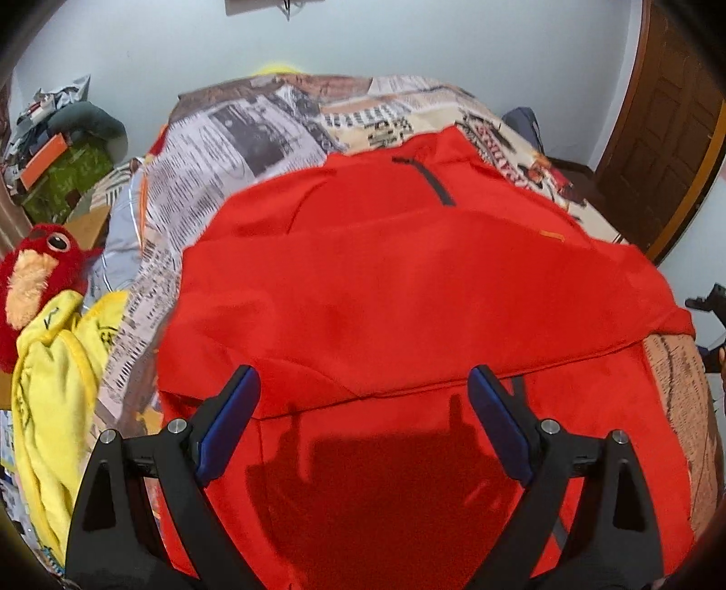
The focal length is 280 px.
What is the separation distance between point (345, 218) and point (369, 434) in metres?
0.184

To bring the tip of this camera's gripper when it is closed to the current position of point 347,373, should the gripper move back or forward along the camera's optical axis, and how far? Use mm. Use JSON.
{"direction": "forward", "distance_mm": 36}

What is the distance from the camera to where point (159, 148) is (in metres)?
0.306

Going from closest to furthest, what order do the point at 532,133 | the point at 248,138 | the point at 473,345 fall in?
1. the point at 473,345
2. the point at 248,138
3. the point at 532,133

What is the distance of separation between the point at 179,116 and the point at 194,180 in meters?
0.158

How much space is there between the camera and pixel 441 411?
14.6 cm

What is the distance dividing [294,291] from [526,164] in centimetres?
43.4

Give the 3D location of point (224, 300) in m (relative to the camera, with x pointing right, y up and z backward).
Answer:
(-0.122, -0.007, -0.222)

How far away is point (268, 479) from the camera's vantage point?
5.69 inches

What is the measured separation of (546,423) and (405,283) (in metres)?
0.137

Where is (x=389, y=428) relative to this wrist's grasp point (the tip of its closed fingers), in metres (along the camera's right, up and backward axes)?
(0.015, -0.043, -0.016)

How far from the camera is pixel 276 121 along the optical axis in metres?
0.358

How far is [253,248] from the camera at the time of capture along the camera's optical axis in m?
0.252

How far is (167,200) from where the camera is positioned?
0.303 metres

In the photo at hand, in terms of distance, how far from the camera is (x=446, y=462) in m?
0.131

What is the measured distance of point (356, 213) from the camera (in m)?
0.249

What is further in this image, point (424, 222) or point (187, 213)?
point (187, 213)

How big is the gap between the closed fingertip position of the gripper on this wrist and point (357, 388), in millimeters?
36

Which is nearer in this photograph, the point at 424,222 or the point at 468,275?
the point at 468,275

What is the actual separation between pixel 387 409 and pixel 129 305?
32.5 cm

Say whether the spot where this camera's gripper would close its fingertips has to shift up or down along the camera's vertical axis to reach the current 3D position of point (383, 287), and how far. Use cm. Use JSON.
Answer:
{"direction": "up", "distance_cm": 3.8}

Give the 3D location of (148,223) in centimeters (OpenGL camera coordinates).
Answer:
(-30.5, 9.6, -29.8)

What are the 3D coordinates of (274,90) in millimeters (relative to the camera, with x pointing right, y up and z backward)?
(-163, 368, -393)

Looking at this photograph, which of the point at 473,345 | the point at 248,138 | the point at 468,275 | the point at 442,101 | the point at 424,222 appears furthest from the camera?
the point at 442,101

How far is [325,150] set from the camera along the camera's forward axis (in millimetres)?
378

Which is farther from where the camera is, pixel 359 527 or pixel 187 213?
pixel 187 213

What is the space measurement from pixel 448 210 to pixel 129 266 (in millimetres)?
400
